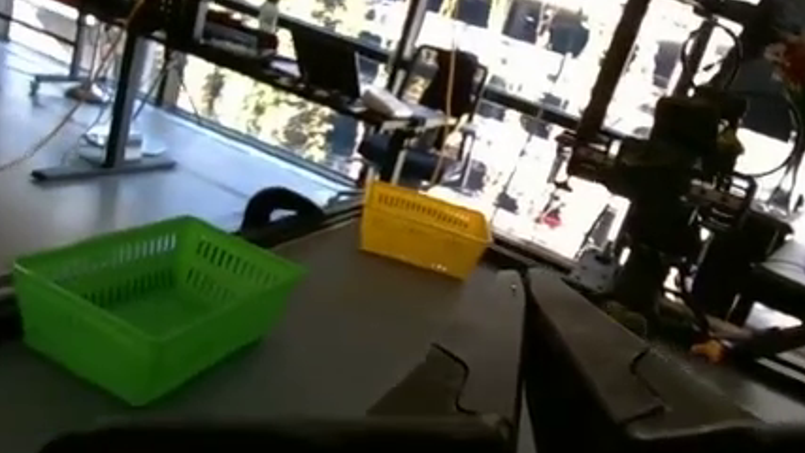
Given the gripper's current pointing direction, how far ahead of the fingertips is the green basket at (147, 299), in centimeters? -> 30.1 centimeters.
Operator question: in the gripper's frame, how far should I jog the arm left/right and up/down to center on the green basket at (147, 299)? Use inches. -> Left 9.6 inches, then down 6.6 inches.
